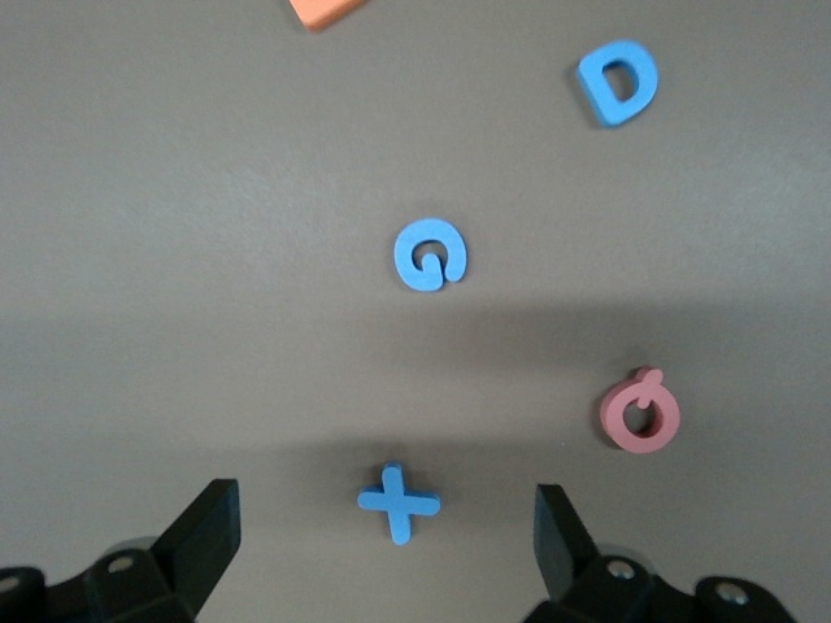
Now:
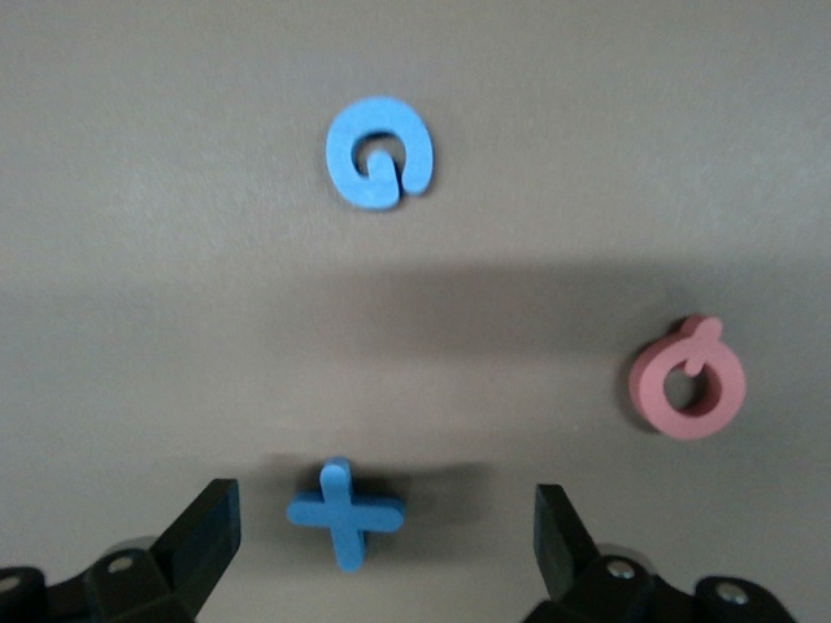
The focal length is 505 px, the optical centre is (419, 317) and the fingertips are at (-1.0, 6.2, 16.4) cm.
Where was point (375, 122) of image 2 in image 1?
[428, 235]
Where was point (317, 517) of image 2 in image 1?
[378, 503]
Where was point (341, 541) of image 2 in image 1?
[395, 521]
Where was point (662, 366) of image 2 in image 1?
[622, 401]
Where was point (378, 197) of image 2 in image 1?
[429, 284]
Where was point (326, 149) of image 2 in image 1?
[394, 251]
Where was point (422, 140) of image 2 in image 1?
[459, 247]
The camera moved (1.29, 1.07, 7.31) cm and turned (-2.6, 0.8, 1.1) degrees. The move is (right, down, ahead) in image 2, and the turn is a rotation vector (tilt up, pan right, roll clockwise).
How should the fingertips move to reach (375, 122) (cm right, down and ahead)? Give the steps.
In image 1: (428, 235)
Lens distortion: small
With the camera's turn undone = (428, 235) rotated by (2.6, -0.8, -1.1) degrees = (419, 211)
Disparity in y = 211 - 122 = 89 px
Pixels from centre = 211 - 317 = -106 px
Depth = (focal length * move down - pixels from centre * move ahead) / disparity = (505 * 1.07 - (-106) * 7.31) / 89 = (540.35 - (-774.86)) / 89 = 1315.21 / 89 = 14.8 cm
Right of the camera = (x - centre x) * depth / focal length = (375 - 419) * 14.8 / 505 = -1.3 cm
Down from the camera = (y - centre y) * depth / focal length = (122 - 317) * 14.8 / 505 = -5.7 cm
From the fingertips = (right, down, depth) - fingertips = (-1.3, -5.7, 14.8) - (-1.0, 6.2, 16.4) = (-0.3, -11.9, -1.6) cm
Would the fingertips close on that exact spot? no
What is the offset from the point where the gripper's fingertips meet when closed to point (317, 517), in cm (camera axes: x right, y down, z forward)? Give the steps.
In image 1: (378, 503)
Lens distortion: small
With the camera's turn undone = (378, 503) rotated by (2.6, -0.8, -1.1) degrees = (375, 478)
Disparity in x = 375 - 317 = 58 px
Pixels from centre = 375 - 419 = -44 px
Depth = (focal length * move right - pixels from centre * move ahead) / disparity = (505 * 1.29 - (-44) * 7.31) / 58 = (651.45 - (-321.64)) / 58 = 973.09 / 58 = 16.8 cm
Right of the camera = (x - centre x) * depth / focal length = (317 - 419) * 16.8 / 505 = -3.4 cm
Down from the camera = (y - centre y) * depth / focal length = (517 - 317) * 16.8 / 505 = 6.7 cm
From the fingertips = (right, down, depth) - fingertips = (-3.4, 6.7, 16.8) - (-1.0, 6.2, 16.4) = (-2.4, 0.5, 0.4) cm
Would the fingertips close on that exact spot? maybe
